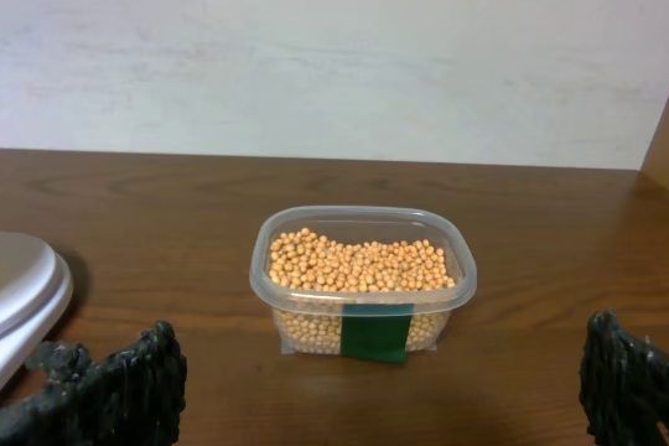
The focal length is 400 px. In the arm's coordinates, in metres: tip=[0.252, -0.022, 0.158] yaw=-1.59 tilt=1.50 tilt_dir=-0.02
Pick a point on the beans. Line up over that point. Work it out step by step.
Beans: at (358, 263)
Where the gripper would land: below the picture
Error right in the picture ~ -0.007 m
Error up in the picture ~ 0.185 m
Picture right, in the arm's axes = (cos(yaw), sin(yaw)) = (cos(-1.59), sin(-1.59)) = (-0.019, -1.000)
Picture up, in the arm's axes = (-sin(yaw), cos(yaw)) = (1.000, -0.019)
Move = error right * picture right + error up * picture up = -0.007 * (-0.019, -1.000) + 0.185 * (1.000, -0.019) = (0.185, 0.003) m
Target = tip + move = (0.252, -0.022) + (0.185, 0.003) = (0.437, -0.019) m
Length of the move = sqrt(0.185**2 + 0.003**2) = 0.185 m
Lined up before the move (within 0.02 m)? 0.185 >= 0.02, so no
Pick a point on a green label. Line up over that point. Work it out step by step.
Green label: at (378, 337)
Where the gripper would land: below the picture
Error right in the picture ~ 0.010 m
Error up in the picture ~ 0.140 m
Picture right, in the arm's axes = (cos(yaw), sin(yaw)) = (cos(-1.59), sin(-1.59)) = (-0.019, -1.000)
Picture up, in the arm's axes = (-sin(yaw), cos(yaw)) = (1.000, -0.019)
Move = error right * picture right + error up * picture up = 0.010 * (-0.019, -1.000) + 0.140 * (1.000, -0.019) = (0.140, -0.013) m
Target = tip + move = (0.252, -0.022) + (0.140, -0.013) = (0.392, -0.035) m
Length of the move = sqrt(0.140**2 + (-0.013)**2) = 0.141 m
Lined up before the move (within 0.02 m)? 0.141 >= 0.02, so no
